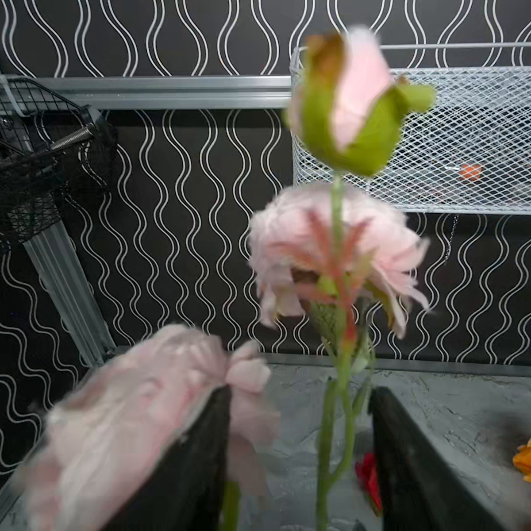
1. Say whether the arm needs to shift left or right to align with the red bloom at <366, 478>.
right
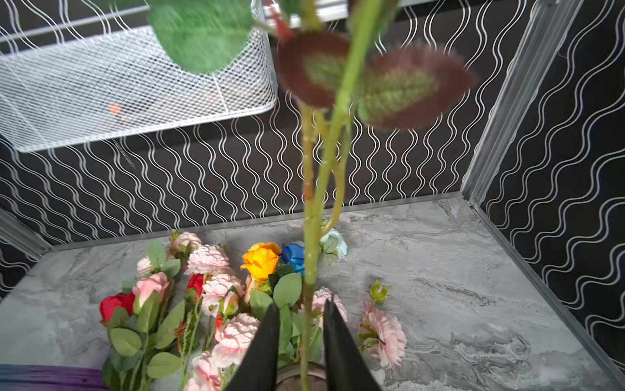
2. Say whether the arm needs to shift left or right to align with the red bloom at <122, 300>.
left
